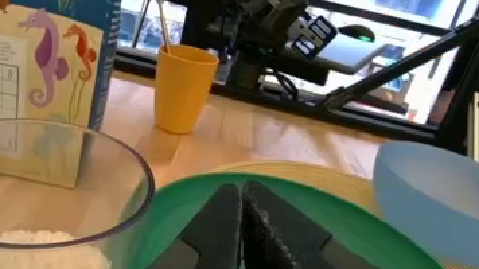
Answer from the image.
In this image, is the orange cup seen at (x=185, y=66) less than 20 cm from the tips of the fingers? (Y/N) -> N
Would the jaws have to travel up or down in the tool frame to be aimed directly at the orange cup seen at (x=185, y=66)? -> down
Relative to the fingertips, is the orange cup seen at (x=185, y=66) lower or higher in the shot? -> higher
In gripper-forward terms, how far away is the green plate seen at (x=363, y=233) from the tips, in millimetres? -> 249 mm
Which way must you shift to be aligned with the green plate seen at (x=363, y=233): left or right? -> right
